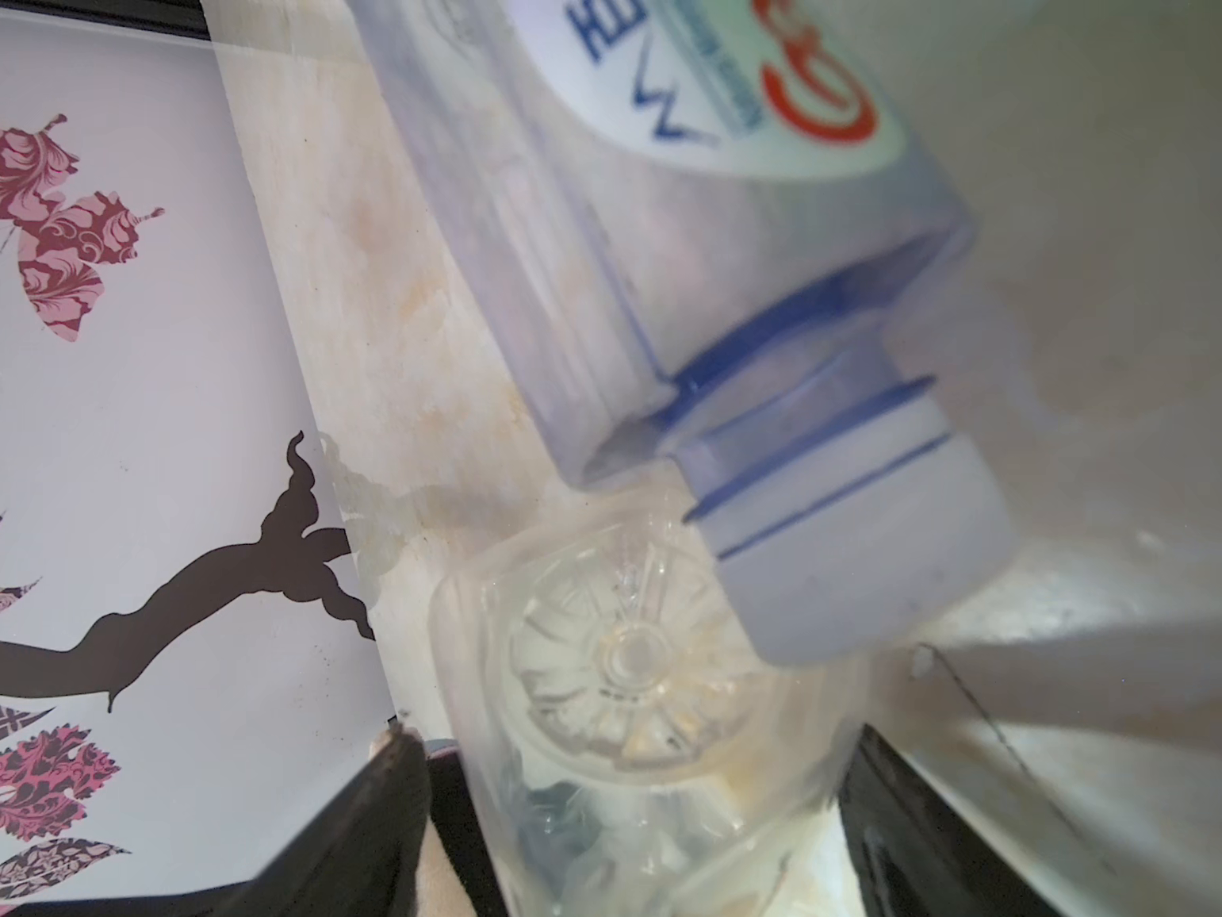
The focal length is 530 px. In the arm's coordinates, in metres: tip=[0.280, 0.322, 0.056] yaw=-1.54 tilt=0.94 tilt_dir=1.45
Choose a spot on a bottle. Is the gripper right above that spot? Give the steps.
Bottle: pixel (696, 209)
Spot straight below the gripper: (773, 657)
Offset right in the image ≈ 0.020 m (as if seen from straight overhead; perspective puts the point's pixel left of the landing spot)
Offset up in the image ≈ 0.082 m
Image right, in the arm's axes = (cos(yaw), sin(yaw)) = (cos(-1.54), sin(-1.54)) = (0.031, -1.000)
Image up, in the arm's axes = (-sin(yaw), cos(yaw)) = (1.000, 0.031)
Move = offset right × image right + offset up × image up = 0.020 × (0.031, -1.000) + 0.082 × (1.000, 0.031) = (0.083, -0.017) m
Target = tip + move = (0.280, 0.322) + (0.083, -0.017) = (0.363, 0.305) m
Length of the move = √(0.083² + (-0.017)²) = 0.085 m
Lined up (within 0.02 m)? 0.085 ≥ 0.02, so no
